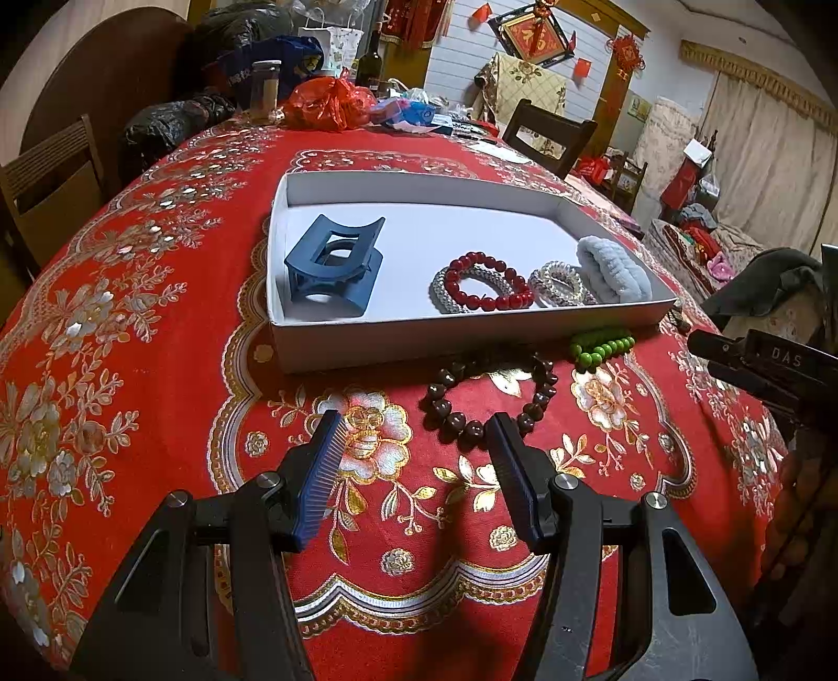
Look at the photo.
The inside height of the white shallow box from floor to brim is 3.2 cm.
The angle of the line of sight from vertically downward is 45°.
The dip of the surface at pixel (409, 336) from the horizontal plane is 85°.
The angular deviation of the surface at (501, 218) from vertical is 89°.
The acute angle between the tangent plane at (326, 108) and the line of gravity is 41°.
